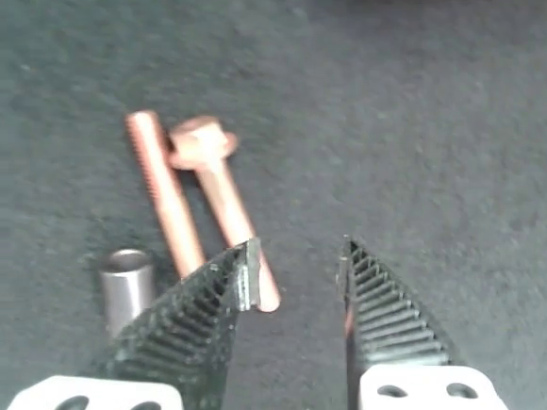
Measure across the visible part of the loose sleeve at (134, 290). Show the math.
True span ≈ 1.6 cm
Edges: (104, 295), (154, 287)
Apparent span = √((154 − 104)² + (295 − 287)²) = 51 px
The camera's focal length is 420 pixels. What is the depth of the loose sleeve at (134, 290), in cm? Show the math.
Distance from the camera = focal length × true span ÷ apparent span = 420 × 1.6 ÷ 51 = 13.2 cm
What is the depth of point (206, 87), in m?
0.13
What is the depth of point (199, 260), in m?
0.14
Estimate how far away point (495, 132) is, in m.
0.14
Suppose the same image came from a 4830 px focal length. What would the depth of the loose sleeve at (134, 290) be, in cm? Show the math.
Distance from the camera = focal length × true span ÷ apparent span = 4830 × 1.6 ÷ 51 = 151.5 cm
